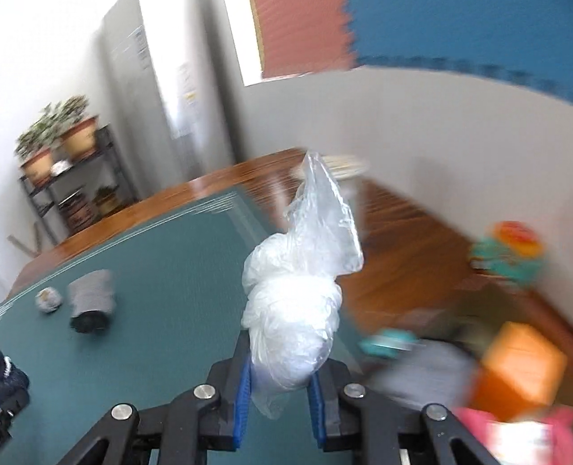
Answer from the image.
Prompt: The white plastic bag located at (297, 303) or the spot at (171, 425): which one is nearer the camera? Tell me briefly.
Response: Looks like the spot at (171, 425).

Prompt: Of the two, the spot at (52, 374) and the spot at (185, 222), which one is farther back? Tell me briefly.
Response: the spot at (185, 222)

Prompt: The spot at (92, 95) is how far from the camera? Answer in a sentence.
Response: I'd say 49.1 in.

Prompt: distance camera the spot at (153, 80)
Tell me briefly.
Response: About 39.8 in from the camera.

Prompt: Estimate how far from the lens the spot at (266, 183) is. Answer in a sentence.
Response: The spot at (266, 183) sits about 22.7 in away.

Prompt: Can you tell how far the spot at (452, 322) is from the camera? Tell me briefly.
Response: About 7.4 in from the camera.

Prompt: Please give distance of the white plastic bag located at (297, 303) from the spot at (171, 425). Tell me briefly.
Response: 2.6 in

